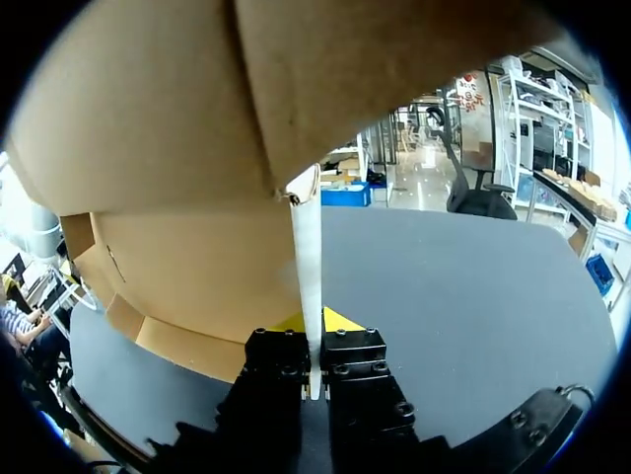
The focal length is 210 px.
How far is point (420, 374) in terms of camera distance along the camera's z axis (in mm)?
140

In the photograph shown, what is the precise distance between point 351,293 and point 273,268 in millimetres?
174

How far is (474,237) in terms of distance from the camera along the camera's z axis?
0.302m

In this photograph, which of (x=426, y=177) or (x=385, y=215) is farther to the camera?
(x=426, y=177)

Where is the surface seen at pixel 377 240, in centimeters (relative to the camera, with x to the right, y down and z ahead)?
(10.4, 0.5, 35.5)

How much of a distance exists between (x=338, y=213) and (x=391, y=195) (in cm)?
237.1

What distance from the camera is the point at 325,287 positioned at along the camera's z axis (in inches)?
10.65

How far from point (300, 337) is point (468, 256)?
0.307 meters

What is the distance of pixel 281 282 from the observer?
10.6cm

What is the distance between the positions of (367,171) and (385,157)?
1.048 ft

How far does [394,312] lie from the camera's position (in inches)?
8.39

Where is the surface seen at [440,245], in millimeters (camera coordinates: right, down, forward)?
(205, 13, 306)

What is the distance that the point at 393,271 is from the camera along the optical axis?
27.6 cm

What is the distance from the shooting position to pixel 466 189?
3.606 feet

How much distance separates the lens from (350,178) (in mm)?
2543

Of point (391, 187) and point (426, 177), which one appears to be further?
point (426, 177)

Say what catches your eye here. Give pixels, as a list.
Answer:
- cardboard (198,129)

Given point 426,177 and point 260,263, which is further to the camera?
point 426,177
